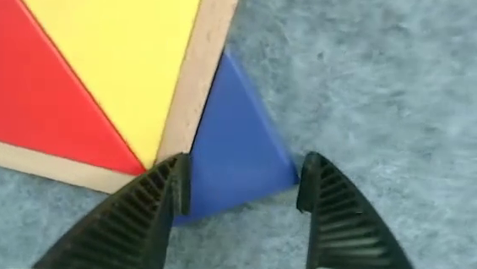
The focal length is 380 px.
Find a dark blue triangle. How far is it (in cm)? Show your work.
Position in the image: (235, 139)
Opposite edges: (195, 137), (294, 161)
Apparent size = sqrt((294 - 195)^2 + (161 - 137)^2) = 102 px
Real size: about 3.3 cm
Depth = focal length * real size / apparent size = 380 * 3.3 / 102 = 12.3 cm
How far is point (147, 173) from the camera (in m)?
0.11
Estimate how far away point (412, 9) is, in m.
0.10
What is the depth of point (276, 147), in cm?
11.7
